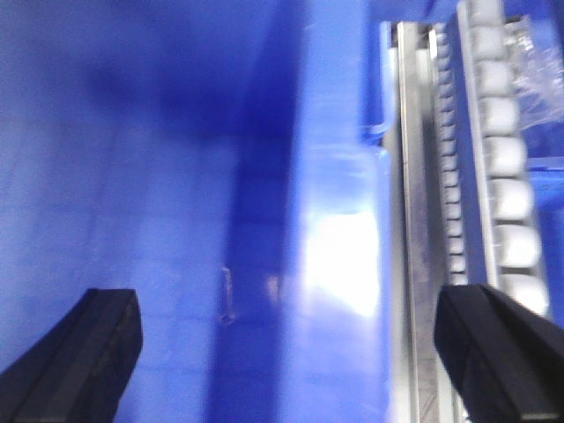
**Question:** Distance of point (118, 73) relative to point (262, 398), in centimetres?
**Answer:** 20.8 centimeters

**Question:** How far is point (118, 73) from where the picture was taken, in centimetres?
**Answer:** 26.0 centimeters

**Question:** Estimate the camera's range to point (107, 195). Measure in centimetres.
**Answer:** 28.9 centimeters

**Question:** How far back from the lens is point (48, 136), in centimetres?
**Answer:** 30.3 centimeters

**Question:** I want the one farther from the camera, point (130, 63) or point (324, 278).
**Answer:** point (130, 63)

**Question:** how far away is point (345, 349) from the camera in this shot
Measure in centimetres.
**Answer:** 12.6 centimeters

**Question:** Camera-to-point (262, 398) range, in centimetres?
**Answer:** 25.1 centimeters

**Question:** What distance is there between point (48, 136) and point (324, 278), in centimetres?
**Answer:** 25.2 centimeters

